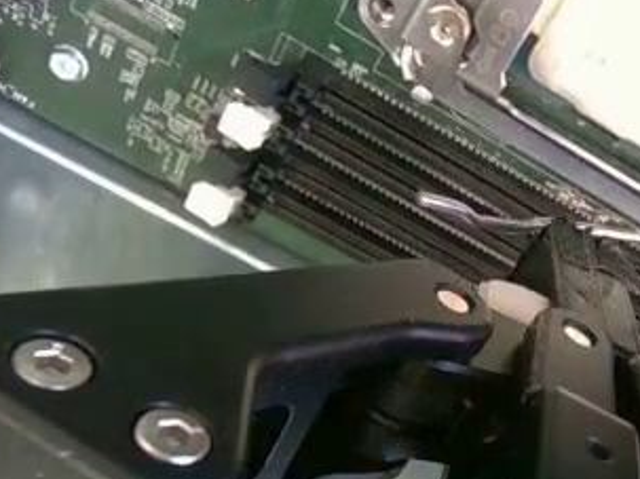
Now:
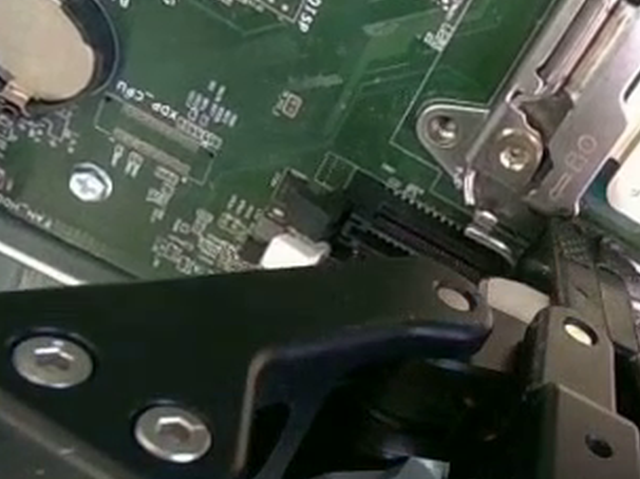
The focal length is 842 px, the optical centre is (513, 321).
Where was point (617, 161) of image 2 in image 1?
[537, 34]
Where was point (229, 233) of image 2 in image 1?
[194, 112]
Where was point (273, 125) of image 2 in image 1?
[230, 7]
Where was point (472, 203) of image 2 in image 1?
[409, 79]
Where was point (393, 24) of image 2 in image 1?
out of view
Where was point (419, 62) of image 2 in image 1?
out of view
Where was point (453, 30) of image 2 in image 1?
out of view
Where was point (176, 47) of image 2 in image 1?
out of view
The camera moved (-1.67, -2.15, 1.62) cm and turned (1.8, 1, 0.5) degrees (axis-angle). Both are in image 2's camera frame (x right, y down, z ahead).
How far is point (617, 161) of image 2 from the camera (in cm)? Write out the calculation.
Match in image 1: (537, 34)
Lens distortion: small
With the camera's turn undone = (537, 34) rotated by (-1.8, -1, -0.5) degrees = (520, 63)
Disparity in y = 63 - 161 = -98 px
Pixels from centre = 63 - 321 = -258 px
Depth = (focal length · move down - pixels from centre · move ahead) / disparity = (842 · (-2.15) - (-258) · 1.62) / (-98) = (-1810.3 - (-417.96)) / (-98) = -1392.34 / (-98) = 14.2 cm
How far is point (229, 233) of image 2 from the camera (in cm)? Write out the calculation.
Match in image 1: (194, 112)
Lens distortion: small
With the camera's turn undone = (194, 112) rotated by (-1.8, -1, -0.5) degrees = (178, 141)
Disparity in y = 141 - 233 = -92 px
Pixels from centre = 141 - 321 = -180 px
Depth = (focal length · move down - pixels from centre · move ahead) / disparity = (842 · (-2.15) - (-180) · 1.62) / (-92) = (-1810.3 - (-291.6)) / (-92) = -1518.7 / (-92) = 16.5 cm
